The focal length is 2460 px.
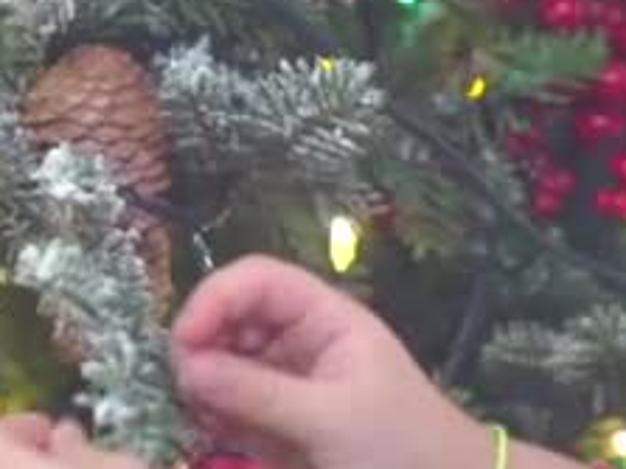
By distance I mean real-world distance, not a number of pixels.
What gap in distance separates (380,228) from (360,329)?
0.16m

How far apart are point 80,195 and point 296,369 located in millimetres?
76

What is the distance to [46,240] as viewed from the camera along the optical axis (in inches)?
26.6

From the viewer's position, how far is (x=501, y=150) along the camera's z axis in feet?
2.80

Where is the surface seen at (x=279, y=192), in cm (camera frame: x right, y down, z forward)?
(-1, -1, 74)

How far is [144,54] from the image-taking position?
2.47ft

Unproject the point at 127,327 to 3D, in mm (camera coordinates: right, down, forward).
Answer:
(-48, 24, 632)

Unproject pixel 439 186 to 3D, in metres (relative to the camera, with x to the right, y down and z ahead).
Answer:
(0.04, -0.02, 0.81)

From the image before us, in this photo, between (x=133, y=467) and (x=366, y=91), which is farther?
(x=366, y=91)

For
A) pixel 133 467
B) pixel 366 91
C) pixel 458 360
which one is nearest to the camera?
pixel 133 467

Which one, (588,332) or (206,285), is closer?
(206,285)

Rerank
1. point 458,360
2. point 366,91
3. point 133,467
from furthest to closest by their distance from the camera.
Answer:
point 458,360 → point 366,91 → point 133,467

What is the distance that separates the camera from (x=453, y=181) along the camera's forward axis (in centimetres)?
81

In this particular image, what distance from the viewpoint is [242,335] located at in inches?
26.2

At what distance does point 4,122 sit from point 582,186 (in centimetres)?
32

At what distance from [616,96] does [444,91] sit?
0.28ft

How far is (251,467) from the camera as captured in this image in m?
0.72

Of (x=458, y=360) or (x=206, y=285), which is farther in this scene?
(x=458, y=360)

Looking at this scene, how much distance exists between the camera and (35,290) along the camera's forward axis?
2.29 ft

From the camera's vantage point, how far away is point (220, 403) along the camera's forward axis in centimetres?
64

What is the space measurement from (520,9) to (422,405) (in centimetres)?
28

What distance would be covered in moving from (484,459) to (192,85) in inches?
5.4

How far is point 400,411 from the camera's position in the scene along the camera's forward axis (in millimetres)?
668
